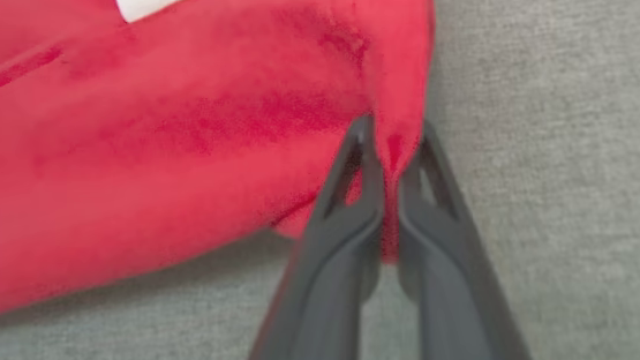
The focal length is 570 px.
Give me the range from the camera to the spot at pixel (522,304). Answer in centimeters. 12.2
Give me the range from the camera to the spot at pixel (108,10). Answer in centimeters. 18.6
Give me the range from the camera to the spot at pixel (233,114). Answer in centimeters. 14.7
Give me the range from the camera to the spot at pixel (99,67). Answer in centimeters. 16.7
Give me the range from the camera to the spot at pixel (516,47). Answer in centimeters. 14.1
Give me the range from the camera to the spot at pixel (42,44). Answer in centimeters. 18.5
